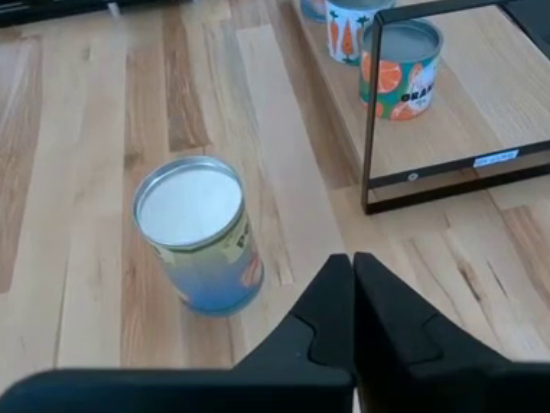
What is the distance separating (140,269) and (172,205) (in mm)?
107

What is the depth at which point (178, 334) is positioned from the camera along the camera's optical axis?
339mm

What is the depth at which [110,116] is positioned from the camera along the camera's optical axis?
19.35 inches

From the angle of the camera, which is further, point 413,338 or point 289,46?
point 289,46

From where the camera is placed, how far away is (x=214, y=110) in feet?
1.576

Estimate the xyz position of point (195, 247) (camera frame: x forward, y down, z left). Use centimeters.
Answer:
(27.4, 2.4, 4.5)

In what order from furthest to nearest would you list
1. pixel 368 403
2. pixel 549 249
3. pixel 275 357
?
pixel 549 249
pixel 368 403
pixel 275 357

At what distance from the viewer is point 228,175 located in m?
0.299

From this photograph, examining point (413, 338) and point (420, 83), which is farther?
point (420, 83)

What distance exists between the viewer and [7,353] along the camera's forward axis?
34.5cm

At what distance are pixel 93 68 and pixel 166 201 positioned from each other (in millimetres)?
330

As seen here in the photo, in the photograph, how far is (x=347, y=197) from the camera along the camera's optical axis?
39.6 centimetres

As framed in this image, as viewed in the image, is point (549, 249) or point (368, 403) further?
point (549, 249)

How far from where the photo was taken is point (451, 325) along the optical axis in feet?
0.227

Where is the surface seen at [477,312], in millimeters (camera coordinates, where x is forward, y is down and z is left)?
(324, 75, -143)

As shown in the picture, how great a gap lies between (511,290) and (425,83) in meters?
0.169

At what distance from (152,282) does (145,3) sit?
1.377ft

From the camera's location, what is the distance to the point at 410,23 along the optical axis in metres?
0.369

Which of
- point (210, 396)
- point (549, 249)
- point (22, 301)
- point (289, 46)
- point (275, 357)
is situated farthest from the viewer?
point (289, 46)

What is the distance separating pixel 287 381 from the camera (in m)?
0.035

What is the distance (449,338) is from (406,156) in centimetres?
30.9

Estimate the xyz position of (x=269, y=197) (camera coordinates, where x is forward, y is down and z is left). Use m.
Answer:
(0.405, -0.008, 0.004)

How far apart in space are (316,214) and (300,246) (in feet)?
0.109
